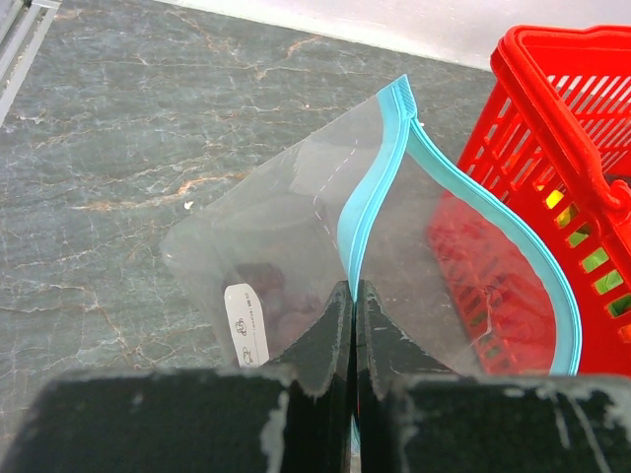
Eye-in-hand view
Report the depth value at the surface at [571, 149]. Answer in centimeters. 23.7 cm
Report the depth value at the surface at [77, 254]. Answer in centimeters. 39.9 cm
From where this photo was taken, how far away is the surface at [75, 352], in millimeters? 359 mm
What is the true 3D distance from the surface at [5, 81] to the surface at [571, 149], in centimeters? 54.8 cm
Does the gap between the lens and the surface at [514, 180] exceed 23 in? No
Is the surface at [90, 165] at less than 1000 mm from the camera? Yes
